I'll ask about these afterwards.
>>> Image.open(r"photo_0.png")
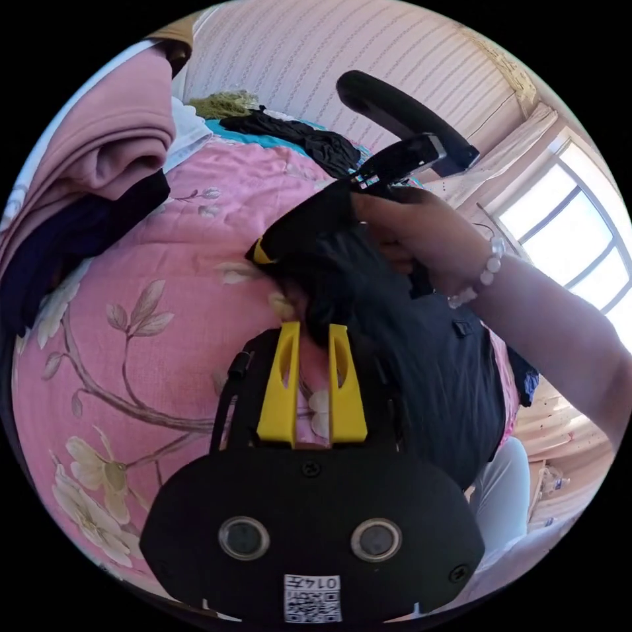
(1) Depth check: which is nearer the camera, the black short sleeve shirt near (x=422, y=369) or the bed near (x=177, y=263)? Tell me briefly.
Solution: The bed.
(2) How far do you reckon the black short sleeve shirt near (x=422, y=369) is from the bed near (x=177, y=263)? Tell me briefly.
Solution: Around 29.7 centimetres.
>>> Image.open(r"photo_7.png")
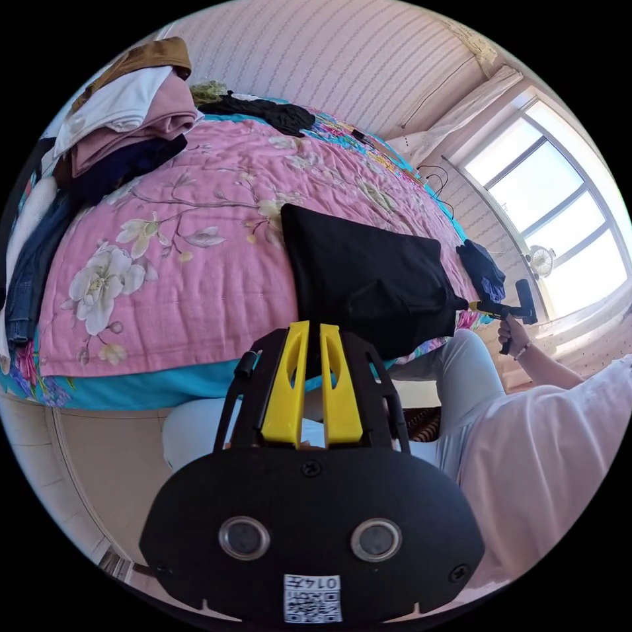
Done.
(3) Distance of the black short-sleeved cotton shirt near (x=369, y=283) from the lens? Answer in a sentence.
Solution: I'd say 29.5 centimetres.
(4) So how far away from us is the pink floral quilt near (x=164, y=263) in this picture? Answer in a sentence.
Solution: Its depth is about 17.5 centimetres.
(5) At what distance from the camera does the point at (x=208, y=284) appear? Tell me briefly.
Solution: Depth: 19.6 centimetres.
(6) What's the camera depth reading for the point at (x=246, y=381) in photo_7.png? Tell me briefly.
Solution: Maybe 7.9 centimetres.
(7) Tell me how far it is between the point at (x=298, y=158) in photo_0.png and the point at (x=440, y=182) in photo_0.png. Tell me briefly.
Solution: Best guess: 171.7 centimetres.
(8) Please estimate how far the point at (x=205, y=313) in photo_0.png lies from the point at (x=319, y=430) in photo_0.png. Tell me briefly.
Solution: ~12.8 centimetres
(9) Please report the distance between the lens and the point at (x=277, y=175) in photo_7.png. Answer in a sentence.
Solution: I'd say 32.9 centimetres.
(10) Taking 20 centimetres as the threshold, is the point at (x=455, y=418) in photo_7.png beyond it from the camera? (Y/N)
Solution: Y
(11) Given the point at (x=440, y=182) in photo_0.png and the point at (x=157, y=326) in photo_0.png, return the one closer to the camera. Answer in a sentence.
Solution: The point at (x=157, y=326) in photo_0.png is closer to the camera.
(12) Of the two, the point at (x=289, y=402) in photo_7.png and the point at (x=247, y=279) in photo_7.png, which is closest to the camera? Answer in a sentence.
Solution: It looks like the point at (x=289, y=402) in photo_7.png is nearer.
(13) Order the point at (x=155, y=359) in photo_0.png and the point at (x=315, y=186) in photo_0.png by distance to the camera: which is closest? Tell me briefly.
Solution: The point at (x=155, y=359) in photo_0.png, it seems.
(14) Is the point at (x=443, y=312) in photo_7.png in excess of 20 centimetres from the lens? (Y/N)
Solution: Y
